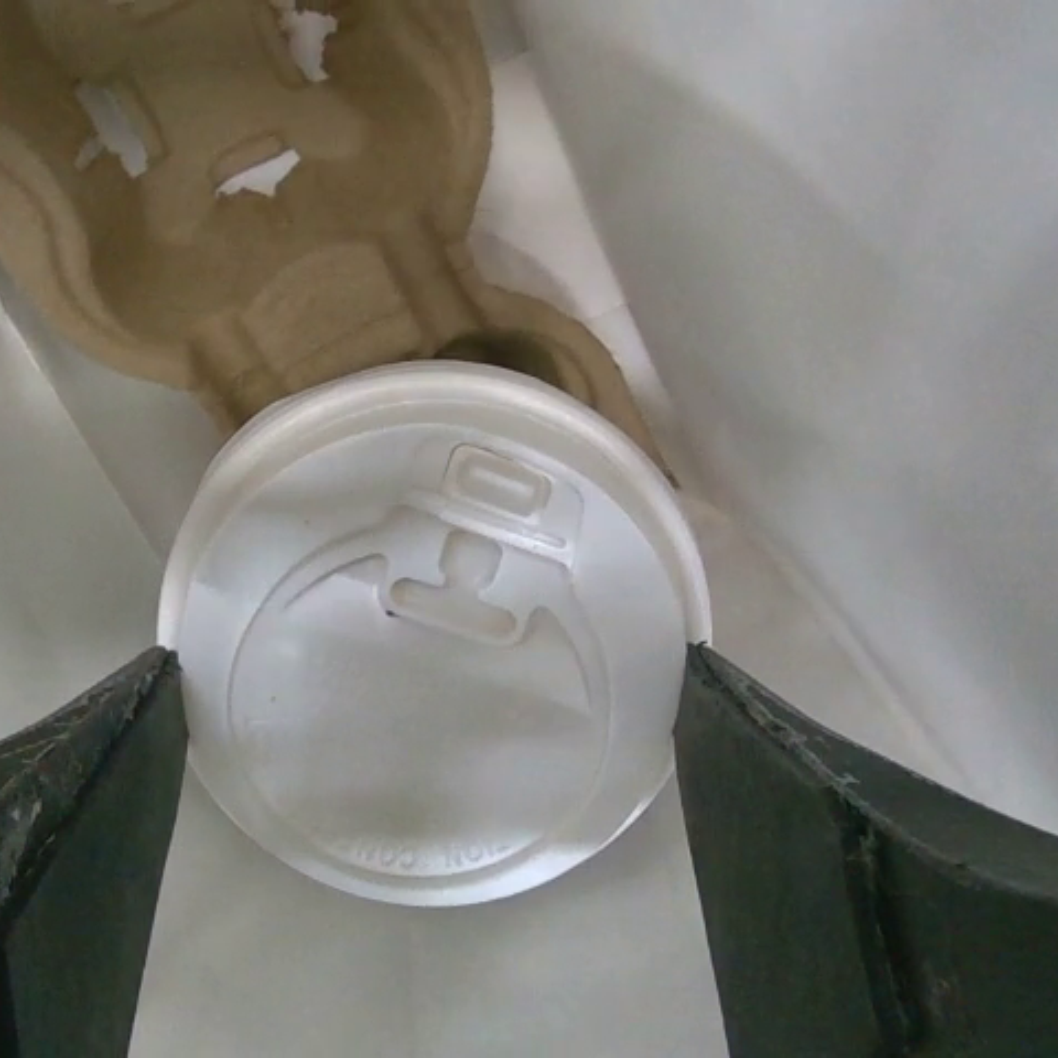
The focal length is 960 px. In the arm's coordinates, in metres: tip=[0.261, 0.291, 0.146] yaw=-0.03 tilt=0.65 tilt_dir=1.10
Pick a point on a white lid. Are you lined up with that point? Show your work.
White lid: at (430, 640)
Spot straight below the gripper: (436, 666)
Offset right in the image ≈ -0.002 m
Offset up in the image ≈ 0.008 m
Image right, in the arm's axes = (cos(yaw), sin(yaw)) = (cos(-0.03), sin(-0.03)) = (1.000, -0.030)
Image up, in the arm's axes = (-sin(yaw), cos(yaw)) = (0.030, 1.000)
Move = offset right · image right + offset up · image up = -0.002 · (1.000, -0.030) + 0.008 · (0.030, 1.000) = (-0.002, 0.008) m
Target = tip + move = (0.261, 0.291) + (-0.002, 0.008) = (0.259, 0.299) m
Length of the move = √((-0.002)² + 0.008²) = 0.008 m
Lined up (within 0.02 m)? 0.008 < 0.02, so yes
